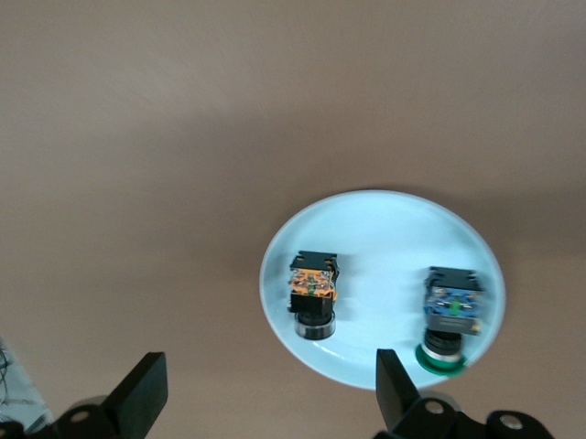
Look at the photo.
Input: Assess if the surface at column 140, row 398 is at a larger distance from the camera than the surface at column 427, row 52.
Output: no
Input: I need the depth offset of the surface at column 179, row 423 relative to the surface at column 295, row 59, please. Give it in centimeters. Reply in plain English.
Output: The extra depth of the surface at column 179, row 423 over the surface at column 295, row 59 is 19.2 cm.
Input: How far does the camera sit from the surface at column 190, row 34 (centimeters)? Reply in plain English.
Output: Relative to the camera, the surface at column 190, row 34 sits at a depth of 24.6 cm.
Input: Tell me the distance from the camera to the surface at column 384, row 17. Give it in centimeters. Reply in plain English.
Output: Measured from the camera, the surface at column 384, row 17 is 21.5 cm away.
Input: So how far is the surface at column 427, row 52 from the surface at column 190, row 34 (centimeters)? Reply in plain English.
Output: Taking depth into account, the surface at column 427, row 52 and the surface at column 190, row 34 are 15.9 cm apart.
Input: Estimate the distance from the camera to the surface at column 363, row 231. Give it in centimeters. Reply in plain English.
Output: The camera is separated from the surface at column 363, row 231 by 27.1 cm.
